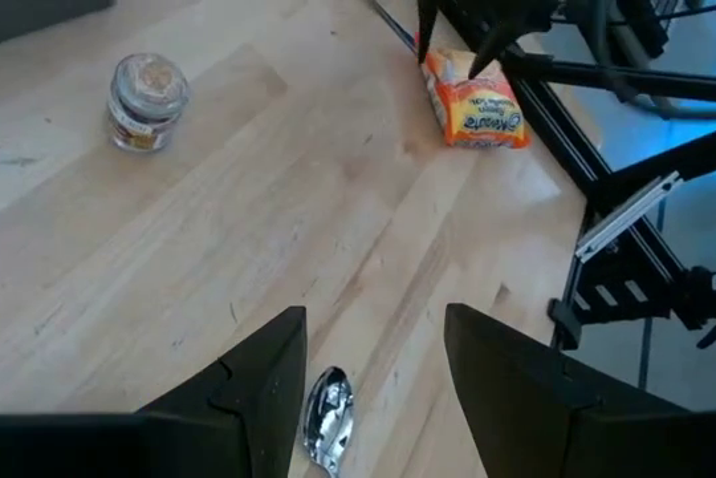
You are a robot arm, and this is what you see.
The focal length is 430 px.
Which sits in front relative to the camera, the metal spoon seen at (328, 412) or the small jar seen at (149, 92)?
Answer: the small jar
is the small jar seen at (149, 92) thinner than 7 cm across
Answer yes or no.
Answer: yes
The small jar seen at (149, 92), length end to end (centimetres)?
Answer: ~6.0 cm
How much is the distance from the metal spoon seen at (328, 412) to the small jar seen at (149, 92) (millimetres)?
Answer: ~214 mm
